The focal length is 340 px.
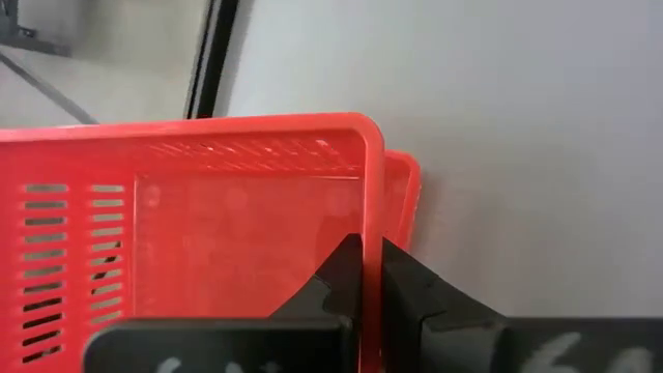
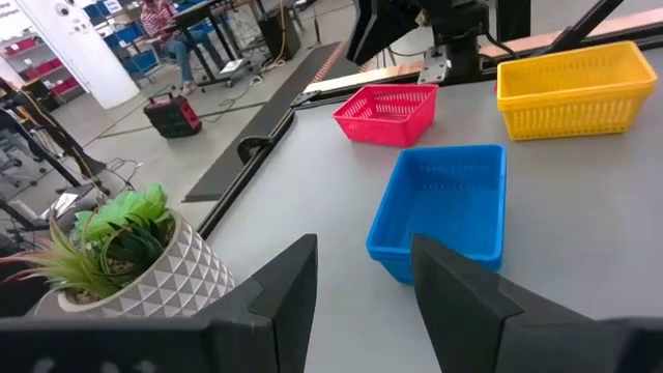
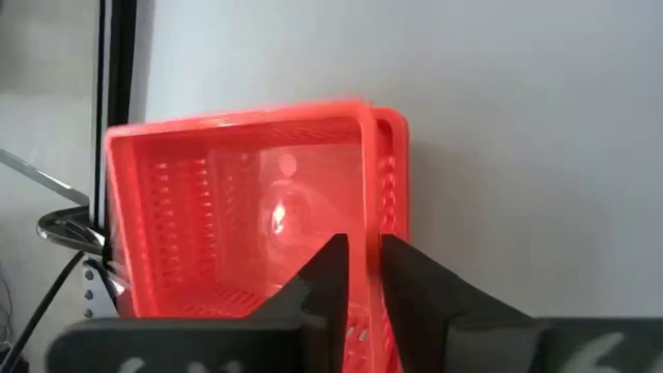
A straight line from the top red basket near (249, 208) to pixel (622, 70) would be twenty-one centimetres long.
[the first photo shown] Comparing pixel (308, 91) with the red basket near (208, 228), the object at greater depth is pixel (308, 91).
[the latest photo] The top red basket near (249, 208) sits twenty-two centimetres from the camera.
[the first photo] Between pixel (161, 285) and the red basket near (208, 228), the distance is five centimetres.
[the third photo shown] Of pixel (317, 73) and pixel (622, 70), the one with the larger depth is pixel (317, 73).
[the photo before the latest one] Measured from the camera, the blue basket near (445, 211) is forty centimetres away.
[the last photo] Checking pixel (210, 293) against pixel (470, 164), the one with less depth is pixel (470, 164).
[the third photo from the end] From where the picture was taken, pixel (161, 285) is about twenty centimetres away.
